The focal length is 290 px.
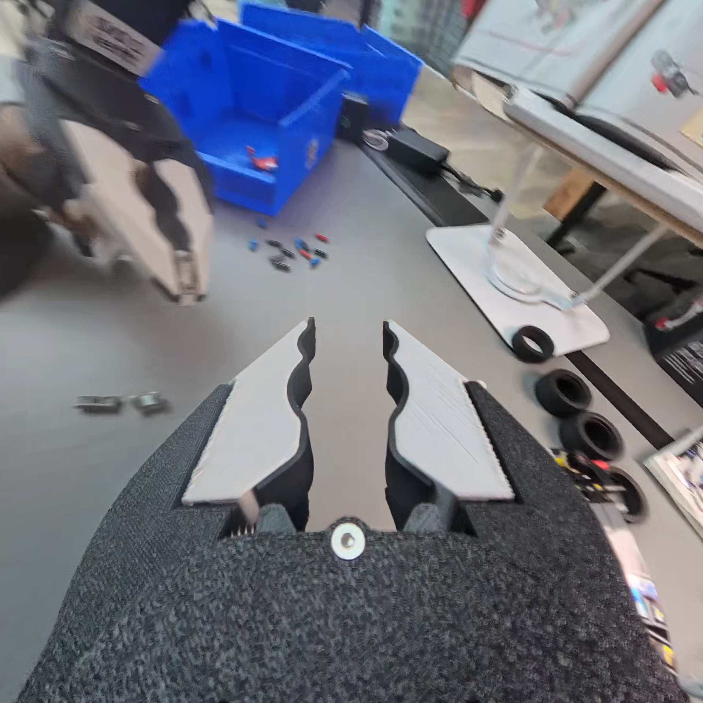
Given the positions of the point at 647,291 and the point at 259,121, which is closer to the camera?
the point at 259,121

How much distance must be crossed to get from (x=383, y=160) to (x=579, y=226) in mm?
2464

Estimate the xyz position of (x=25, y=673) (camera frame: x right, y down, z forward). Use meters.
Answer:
(-0.147, 0.145, 0.133)

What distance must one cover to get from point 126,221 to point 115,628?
175 millimetres

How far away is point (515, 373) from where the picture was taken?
301mm

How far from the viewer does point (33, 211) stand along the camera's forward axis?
26.1 centimetres

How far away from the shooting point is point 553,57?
0.247m

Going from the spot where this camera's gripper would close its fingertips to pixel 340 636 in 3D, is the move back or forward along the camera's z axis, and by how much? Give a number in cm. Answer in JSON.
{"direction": "back", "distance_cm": 11.1}

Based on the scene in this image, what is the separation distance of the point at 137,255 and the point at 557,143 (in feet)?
1.122

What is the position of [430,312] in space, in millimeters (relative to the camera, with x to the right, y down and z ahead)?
(87, -43, 326)

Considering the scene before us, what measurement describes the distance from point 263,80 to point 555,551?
2.187 ft

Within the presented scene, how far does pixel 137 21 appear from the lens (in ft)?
0.535

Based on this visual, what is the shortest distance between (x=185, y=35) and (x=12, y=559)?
0.579 meters

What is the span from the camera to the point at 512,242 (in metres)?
0.445

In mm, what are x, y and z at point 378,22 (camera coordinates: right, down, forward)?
(422, -5085, 4564)

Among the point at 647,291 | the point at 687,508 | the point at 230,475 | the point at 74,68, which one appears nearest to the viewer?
the point at 230,475

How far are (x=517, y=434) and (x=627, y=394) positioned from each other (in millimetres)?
352

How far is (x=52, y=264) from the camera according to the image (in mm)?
258

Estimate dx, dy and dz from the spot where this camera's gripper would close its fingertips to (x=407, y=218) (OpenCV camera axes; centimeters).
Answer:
(8.2, -18.0, 27.7)

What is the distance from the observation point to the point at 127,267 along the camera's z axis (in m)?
0.274

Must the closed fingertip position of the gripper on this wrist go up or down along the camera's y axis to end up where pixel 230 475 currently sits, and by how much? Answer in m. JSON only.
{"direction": "down", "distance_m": 0.042}

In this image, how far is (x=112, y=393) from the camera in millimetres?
209

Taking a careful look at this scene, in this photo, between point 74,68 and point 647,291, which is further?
point 647,291

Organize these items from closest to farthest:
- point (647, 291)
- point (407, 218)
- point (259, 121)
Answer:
point (407, 218) → point (259, 121) → point (647, 291)

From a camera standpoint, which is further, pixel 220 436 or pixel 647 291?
pixel 647 291

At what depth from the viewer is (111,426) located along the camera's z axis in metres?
0.197

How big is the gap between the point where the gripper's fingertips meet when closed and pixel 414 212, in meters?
0.362
